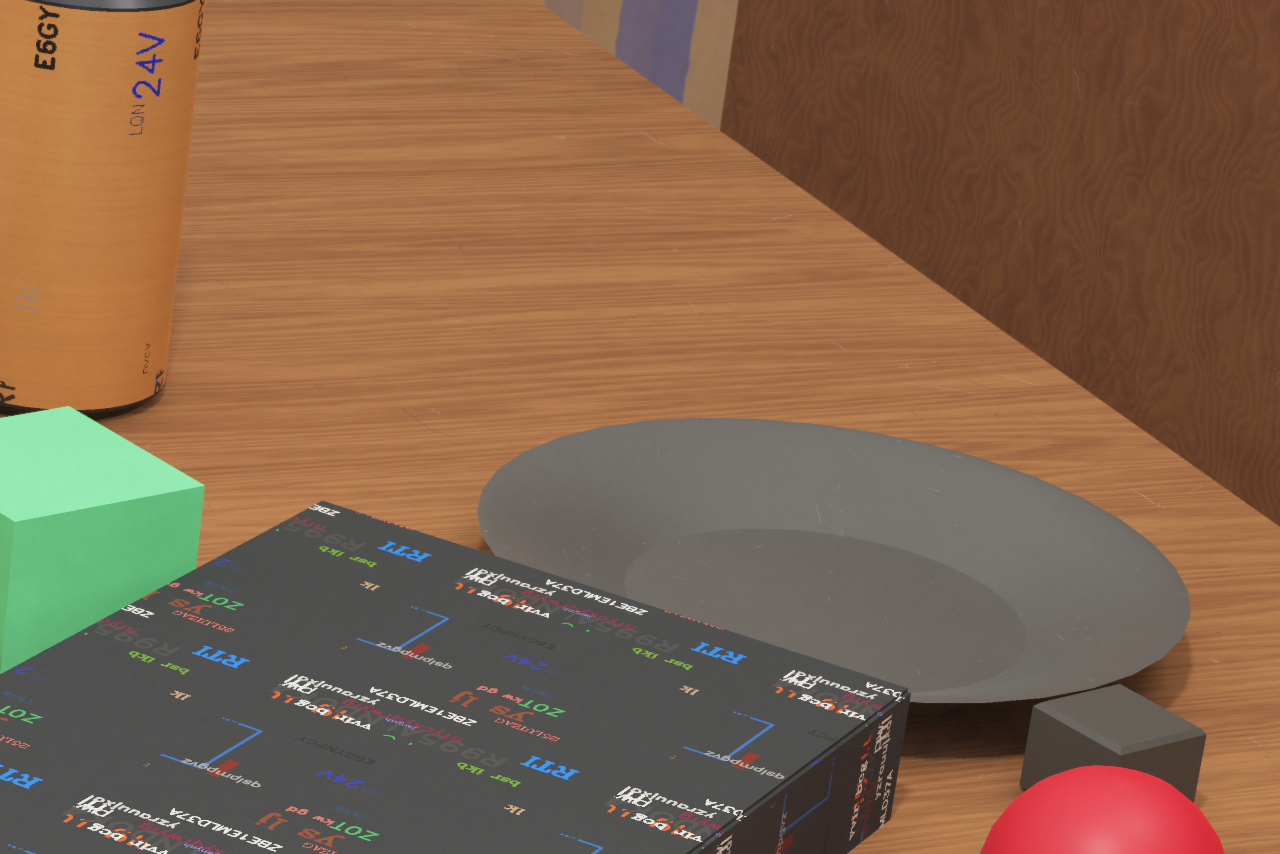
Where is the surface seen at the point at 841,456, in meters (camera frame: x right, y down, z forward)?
(0.055, 0.008, 1.397)

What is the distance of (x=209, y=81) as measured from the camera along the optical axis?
5.549ft

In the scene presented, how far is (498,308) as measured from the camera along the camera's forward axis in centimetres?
152.1

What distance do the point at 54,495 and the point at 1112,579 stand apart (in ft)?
0.983

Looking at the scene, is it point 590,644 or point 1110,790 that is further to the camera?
point 590,644

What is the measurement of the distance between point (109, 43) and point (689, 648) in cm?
25.3

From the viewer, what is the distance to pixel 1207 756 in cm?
128.0

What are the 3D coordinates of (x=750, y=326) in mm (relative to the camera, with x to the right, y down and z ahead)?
(33, -30, 1535)

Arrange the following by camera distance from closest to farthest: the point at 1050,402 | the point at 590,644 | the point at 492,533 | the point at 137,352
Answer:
the point at 590,644 < the point at 492,533 < the point at 137,352 < the point at 1050,402

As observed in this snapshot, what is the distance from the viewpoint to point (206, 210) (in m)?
1.569

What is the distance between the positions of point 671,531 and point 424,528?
6.5 centimetres

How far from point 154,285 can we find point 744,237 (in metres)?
0.280

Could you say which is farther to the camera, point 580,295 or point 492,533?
point 580,295

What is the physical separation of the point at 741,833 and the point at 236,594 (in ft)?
0.485

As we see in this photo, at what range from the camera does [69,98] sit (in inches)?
53.22

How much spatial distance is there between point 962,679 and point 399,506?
16.6cm

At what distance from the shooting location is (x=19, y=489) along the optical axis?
1.196 metres

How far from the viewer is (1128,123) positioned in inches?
69.81

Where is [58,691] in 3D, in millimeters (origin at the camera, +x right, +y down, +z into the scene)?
(-129, 59, 1143)

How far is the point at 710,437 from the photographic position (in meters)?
1.394

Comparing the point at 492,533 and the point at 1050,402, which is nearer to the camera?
the point at 492,533

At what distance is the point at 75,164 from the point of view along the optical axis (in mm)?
1358

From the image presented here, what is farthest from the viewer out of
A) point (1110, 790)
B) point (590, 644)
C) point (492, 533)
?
point (492, 533)
